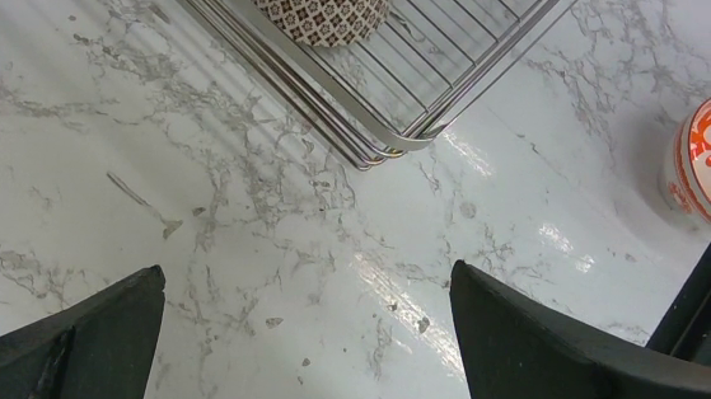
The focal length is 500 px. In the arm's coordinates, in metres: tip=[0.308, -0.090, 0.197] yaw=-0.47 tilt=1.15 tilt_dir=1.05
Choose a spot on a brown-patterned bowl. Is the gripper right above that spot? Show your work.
Brown-patterned bowl: at (322, 10)
Where the gripper would land: (275, 318)
Gap right in the image: about 0.023 m
Gap up in the image: about 0.187 m
Image right, in the arm's axes = (cos(yaw), sin(yaw)) = (cos(-0.47), sin(-0.47)) = (0.892, -0.453)
Image up, in the arm's axes = (-sin(yaw), cos(yaw)) = (0.453, 0.892)
Move = gap right * image right + gap up * image up = 0.023 * (0.892, -0.453) + 0.187 * (0.453, 0.892) = (0.105, 0.156) m
New position = tip + move = (0.308, -0.090) + (0.105, 0.156) = (0.413, 0.066) m
Length of the move = sqrt(0.105^2 + 0.156^2) = 0.188 m
Lined up (within 0.02 m)? 0.188 >= 0.02, so no
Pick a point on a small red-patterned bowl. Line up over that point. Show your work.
Small red-patterned bowl: at (687, 163)
Where the gripper would land: (275, 318)
Gap right in the image: about 0.289 m
Gap up in the image: about 0.107 m
Image right, in the arm's axes = (cos(yaw), sin(yaw)) = (cos(-0.47), sin(-0.47)) = (0.892, -0.453)
Image up, in the arm's axes = (-sin(yaw), cos(yaw)) = (0.453, 0.892)
Move = gap right * image right + gap up * image up = 0.289 * (0.892, -0.453) + 0.107 * (0.453, 0.892) = (0.306, -0.035) m
New position = tip + move = (0.308, -0.090) + (0.306, -0.035) = (0.614, -0.125) m
Length of the move = sqrt(0.306^2 + (-0.035)^2) = 0.308 m
Already lined up (within 0.02 m)? 0.308 >= 0.02, so no
